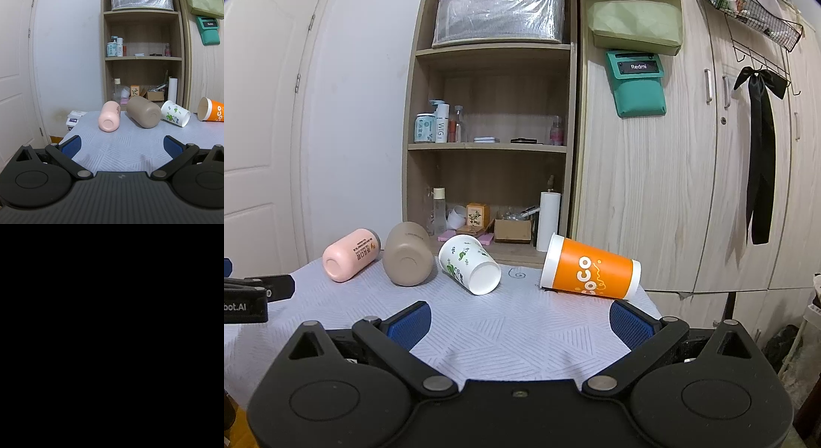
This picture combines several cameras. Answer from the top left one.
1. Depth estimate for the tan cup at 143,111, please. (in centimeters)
Roughly 33.8 cm
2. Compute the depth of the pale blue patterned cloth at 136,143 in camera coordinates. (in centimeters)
Roughly 30.0 cm
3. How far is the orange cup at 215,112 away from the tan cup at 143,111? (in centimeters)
Roughly 25.2 cm
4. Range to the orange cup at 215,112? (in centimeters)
Roughly 32.1 cm
